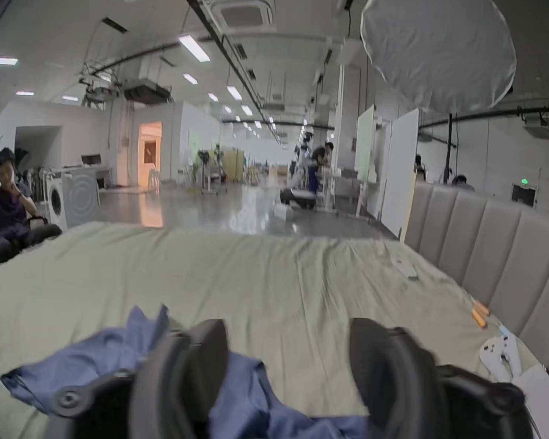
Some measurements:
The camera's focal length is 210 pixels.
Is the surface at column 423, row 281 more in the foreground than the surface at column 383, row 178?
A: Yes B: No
A: Yes
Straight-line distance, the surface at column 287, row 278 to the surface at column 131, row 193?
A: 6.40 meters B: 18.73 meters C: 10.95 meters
A: 6.40 meters
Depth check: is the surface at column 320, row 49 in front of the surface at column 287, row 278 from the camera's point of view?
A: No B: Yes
A: No
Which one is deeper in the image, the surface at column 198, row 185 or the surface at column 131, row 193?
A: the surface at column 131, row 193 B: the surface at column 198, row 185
B: the surface at column 198, row 185
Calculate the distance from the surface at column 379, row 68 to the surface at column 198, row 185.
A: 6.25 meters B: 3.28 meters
A: 6.25 meters
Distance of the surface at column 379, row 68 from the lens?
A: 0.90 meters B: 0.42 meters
A: 0.90 meters
